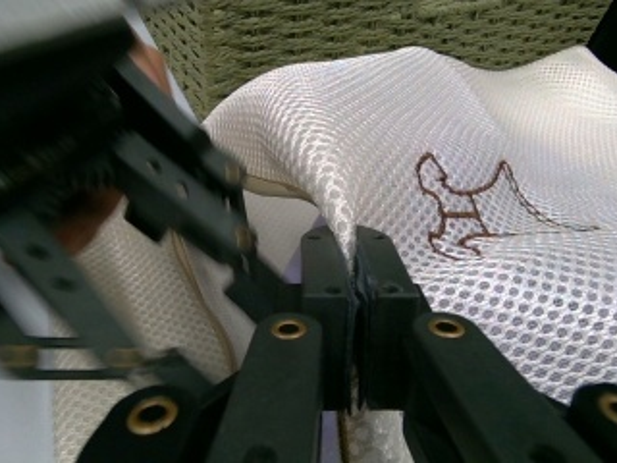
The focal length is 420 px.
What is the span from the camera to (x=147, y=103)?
12.0cm

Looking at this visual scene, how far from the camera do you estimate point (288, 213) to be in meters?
0.178

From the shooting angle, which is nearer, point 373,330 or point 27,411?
point 373,330

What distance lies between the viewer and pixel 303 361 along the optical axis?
2.43 inches

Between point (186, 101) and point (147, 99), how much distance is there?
205 millimetres

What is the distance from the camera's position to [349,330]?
0.079 metres

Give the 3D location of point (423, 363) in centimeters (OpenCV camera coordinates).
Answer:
(1.8, 2.0, 6.5)

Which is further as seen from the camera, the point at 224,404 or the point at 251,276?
the point at 251,276

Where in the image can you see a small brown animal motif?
[463,207]

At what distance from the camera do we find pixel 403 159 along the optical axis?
188mm

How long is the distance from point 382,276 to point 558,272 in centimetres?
7.7

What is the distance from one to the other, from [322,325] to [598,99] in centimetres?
33.7

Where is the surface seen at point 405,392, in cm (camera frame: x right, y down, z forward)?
(1.8, 2.9, 7.6)

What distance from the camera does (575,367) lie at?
0.116 m

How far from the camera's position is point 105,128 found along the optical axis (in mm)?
113

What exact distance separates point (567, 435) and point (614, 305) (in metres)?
0.091

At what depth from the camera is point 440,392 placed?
0.194 ft

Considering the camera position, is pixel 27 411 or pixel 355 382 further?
pixel 27 411
